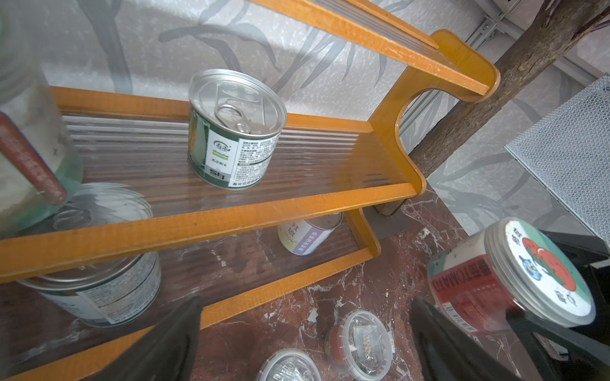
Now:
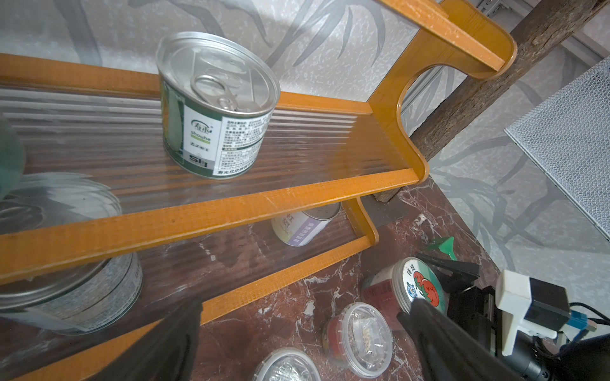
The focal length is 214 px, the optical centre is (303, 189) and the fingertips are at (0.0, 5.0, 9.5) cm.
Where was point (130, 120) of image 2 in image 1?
[161, 139]
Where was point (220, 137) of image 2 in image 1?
[236, 154]
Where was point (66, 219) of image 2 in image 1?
[109, 221]
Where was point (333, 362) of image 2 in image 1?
[335, 368]
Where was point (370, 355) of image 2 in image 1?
[370, 361]
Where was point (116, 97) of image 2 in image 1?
[150, 120]
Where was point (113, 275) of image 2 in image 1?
[142, 270]
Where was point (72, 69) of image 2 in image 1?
[117, 98]
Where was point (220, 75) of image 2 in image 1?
[237, 104]
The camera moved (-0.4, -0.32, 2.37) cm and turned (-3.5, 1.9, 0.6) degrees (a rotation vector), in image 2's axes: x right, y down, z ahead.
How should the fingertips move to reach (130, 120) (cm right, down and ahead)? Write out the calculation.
Same point in image 1: (161, 139)
Lens distortion: small
Without the rotation = (161, 139) rotated by (3.5, -1.9, -0.6) degrees = (147, 125)
Shift in x = 147 − 130 = 17 px
Pixels from centre = 147 − 303 = -156 px
Depth = (focal length × move right − pixels from centre × move ahead) / shift = (214 × (-0.4) − (-156) × 2.37) / 17 = (-85.6 − (-369.72)) / 17 = 284.12 / 17 = 16.7 cm
Right of the camera ≈ -13.5 cm
Down from the camera ≈ -5.1 cm
From the fingertips = (right, down, depth) − fingertips = (-13.5, -5.1, 16.7) − (0.0, 5.0, 9.5) = (-13.5, -10.1, 7.2) cm
Would closing now pinch that exact spot? no
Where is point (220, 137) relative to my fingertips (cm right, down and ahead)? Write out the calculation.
Same point in image 1: (236, 154)
Lens distortion: small
Without the rotation = (236, 154) rotated by (3.5, -1.9, -0.6) degrees = (227, 141)
Shift in x = 227 − 220 = 7 px, too small to triangulate
Depth ≈ 13.6 cm
Right of the camera ≈ -5.3 cm
Down from the camera ≈ -3.1 cm
From the fingertips = (right, down, depth) − fingertips = (-5.3, -3.1, 13.6) − (0.0, 5.0, 9.5) = (-5.3, -8.1, 4.1) cm
Would closing now pinch that exact spot? no
